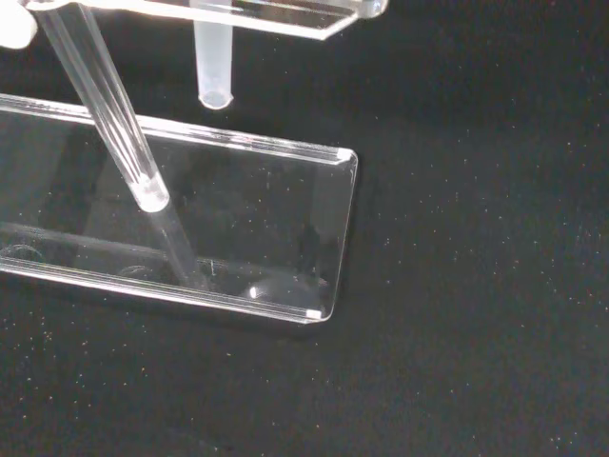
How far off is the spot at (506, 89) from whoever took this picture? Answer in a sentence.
The scene depth at the spot at (506, 89) is 33.7 centimetres.
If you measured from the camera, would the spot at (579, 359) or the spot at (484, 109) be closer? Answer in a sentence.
Of the spot at (484, 109) and the spot at (579, 359), the one nearer the lens is the spot at (579, 359).
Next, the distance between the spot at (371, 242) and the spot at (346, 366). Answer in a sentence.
The Euclidean distance from the spot at (371, 242) to the spot at (346, 366) measures 6.4 centimetres.
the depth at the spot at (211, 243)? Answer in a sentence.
The spot at (211, 243) has a depth from the camera of 29.1 centimetres.
